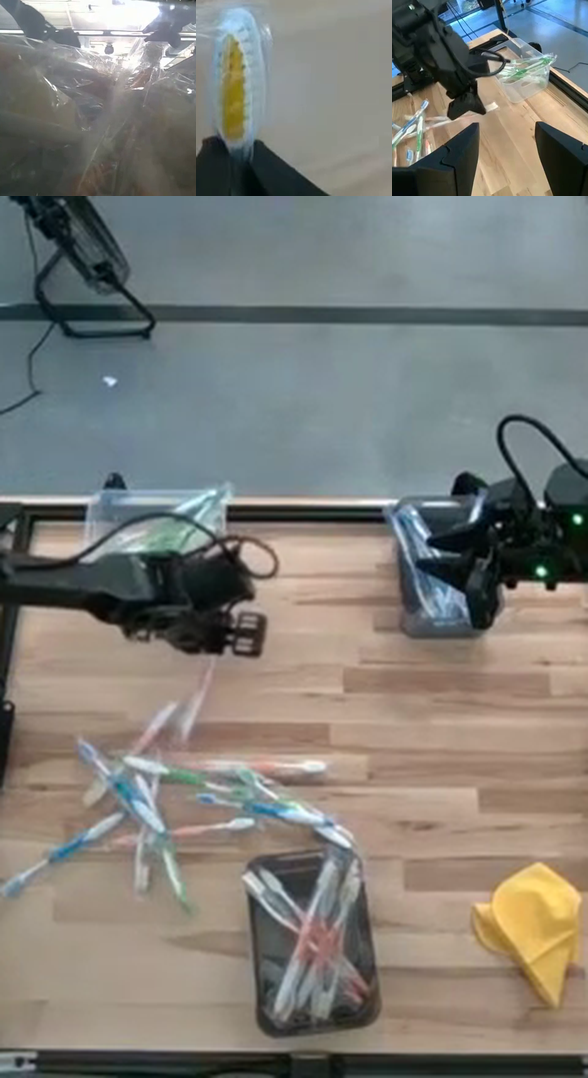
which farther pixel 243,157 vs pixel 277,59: Pixel 277,59.
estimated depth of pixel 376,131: 172 millimeters.
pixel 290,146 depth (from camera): 158 millimeters.
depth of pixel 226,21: 143 millimeters.
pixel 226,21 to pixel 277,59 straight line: 23 millimeters.
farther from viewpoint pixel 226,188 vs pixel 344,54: Pixel 344,54.
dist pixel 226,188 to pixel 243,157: 18 millimeters.
